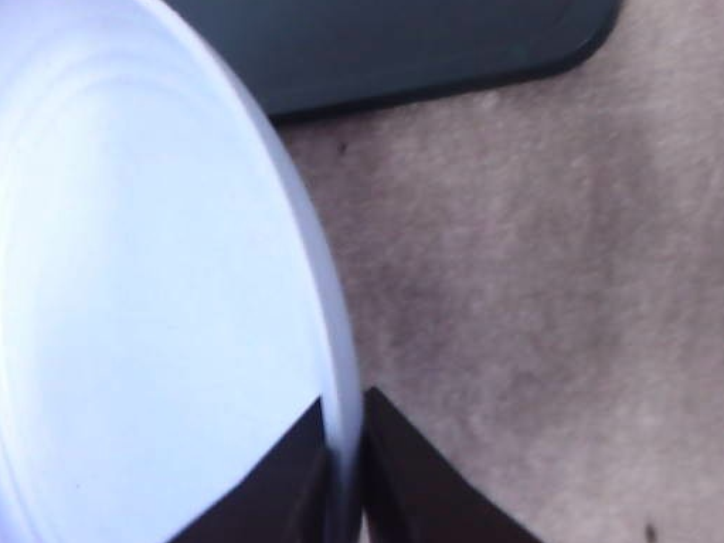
Depth to point (483, 7), please.
22.4 cm.
Guess how far point (503, 138) is from the lens.
I'd say 21.9 cm.
In this picture, how far from the camera is point (309, 124)?
Approximately 26.1 cm.
Quick one: depth of point (138, 308)?
The depth is 17.2 cm.
Which object lies further away from the lens, point (343, 414) or point (611, 533)?
Looks like point (611, 533).
Say whether point (335, 146) is located less than 40 cm from the camera that shot this.
yes
